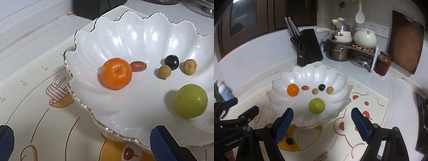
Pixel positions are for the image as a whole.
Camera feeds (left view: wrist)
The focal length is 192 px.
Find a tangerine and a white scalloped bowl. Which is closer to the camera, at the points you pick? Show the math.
Tangerine: at (115, 73), depth ≈ 27.8 cm
White scalloped bowl: at (146, 31), depth ≈ 35.6 cm
Compare the depths: 27.8 < 35.6
Answer: tangerine
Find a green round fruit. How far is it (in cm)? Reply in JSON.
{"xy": [191, 101], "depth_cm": 22.6}
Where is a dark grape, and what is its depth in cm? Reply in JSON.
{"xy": [171, 61], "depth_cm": 31.2}
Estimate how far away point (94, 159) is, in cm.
22.7
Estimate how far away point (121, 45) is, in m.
0.35
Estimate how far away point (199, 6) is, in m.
0.56
